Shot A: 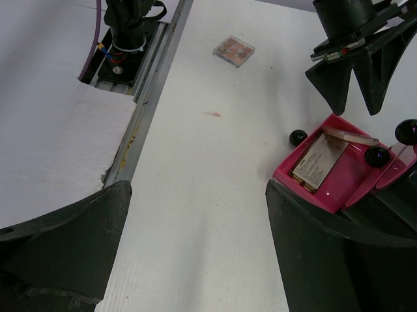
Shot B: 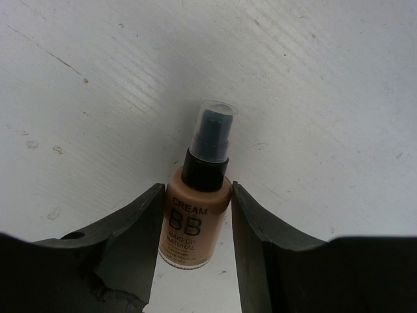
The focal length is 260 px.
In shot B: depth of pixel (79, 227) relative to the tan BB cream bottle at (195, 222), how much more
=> 0.049 m, approximately.
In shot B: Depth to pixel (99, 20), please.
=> The depth is 0.121 m.
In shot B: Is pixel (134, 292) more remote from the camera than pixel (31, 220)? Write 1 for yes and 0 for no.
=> 0
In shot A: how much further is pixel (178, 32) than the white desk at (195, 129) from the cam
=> Roughly 0.127 m.
